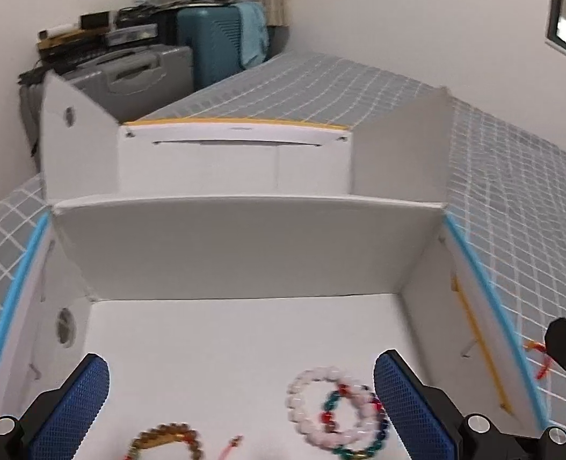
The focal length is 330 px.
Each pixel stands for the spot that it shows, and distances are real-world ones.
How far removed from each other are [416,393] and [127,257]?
0.24 m

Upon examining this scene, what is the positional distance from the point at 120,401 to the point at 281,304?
0.17 m

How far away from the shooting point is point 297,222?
26.0cm

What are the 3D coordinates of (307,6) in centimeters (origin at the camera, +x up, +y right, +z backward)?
(88.1, 12.5, -108.4)

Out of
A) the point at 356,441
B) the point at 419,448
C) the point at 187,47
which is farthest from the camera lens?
the point at 187,47

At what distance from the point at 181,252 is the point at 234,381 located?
11.7cm

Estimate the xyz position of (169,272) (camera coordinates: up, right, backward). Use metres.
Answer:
(-0.036, -0.099, -0.274)

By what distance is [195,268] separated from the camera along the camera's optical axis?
0.910 ft

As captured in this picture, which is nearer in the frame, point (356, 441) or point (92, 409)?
point (92, 409)

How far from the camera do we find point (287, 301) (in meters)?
0.32

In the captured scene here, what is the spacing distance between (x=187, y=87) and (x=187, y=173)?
1.864 feet

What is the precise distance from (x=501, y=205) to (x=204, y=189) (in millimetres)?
610

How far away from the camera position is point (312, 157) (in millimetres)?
483

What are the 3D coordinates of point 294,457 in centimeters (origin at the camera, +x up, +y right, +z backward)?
(-17.1, 1.4, -20.8)

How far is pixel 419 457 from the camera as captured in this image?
7.0cm

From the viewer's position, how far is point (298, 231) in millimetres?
267

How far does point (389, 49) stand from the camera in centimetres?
105.8

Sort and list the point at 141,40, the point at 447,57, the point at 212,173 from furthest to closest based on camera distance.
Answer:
1. the point at 447,57
2. the point at 141,40
3. the point at 212,173

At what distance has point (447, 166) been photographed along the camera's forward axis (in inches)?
10.89

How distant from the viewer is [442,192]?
0.28 meters

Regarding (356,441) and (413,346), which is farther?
(413,346)

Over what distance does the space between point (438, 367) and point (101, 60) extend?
0.90 m

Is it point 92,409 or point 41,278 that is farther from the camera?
point 41,278
